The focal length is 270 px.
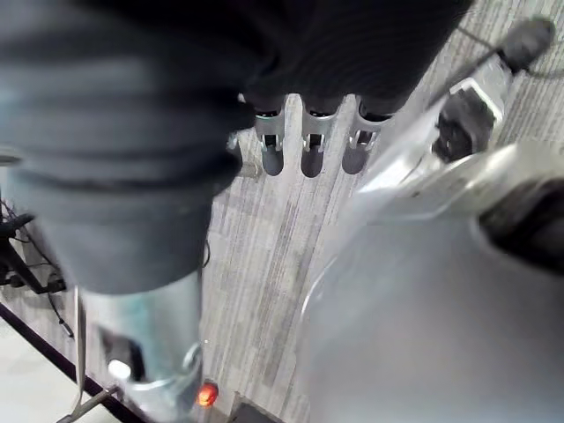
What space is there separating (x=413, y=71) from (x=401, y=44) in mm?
19

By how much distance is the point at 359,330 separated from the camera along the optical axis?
13.4 centimetres

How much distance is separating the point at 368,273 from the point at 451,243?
4.5 cm

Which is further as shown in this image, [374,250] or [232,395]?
[232,395]

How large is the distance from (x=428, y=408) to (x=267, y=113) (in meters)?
0.136

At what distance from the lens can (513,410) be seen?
8.6 cm

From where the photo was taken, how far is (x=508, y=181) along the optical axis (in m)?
0.170

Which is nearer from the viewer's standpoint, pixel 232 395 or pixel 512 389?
pixel 512 389

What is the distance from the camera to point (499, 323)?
0.102 metres

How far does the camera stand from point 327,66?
6.6cm

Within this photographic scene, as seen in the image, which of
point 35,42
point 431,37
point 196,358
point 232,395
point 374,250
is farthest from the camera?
point 232,395

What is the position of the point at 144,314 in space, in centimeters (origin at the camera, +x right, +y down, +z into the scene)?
(-3.2, 2.3, 6.5)

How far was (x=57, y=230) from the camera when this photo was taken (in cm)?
5.3

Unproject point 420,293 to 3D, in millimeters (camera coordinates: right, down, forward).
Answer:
(69, 34, 125)

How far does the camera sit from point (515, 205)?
5.94 inches

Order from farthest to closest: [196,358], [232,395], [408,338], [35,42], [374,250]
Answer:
[232,395] > [374,250] > [408,338] > [196,358] > [35,42]

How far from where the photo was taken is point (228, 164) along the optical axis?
61 mm

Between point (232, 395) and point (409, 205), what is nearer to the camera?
point (409, 205)

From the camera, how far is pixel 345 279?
16.0cm

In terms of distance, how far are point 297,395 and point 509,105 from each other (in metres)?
0.879

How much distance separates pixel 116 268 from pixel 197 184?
2.6 cm

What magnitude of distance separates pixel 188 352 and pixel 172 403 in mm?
17

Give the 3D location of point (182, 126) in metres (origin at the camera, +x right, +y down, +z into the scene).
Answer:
(-0.017, -0.017, 0.048)
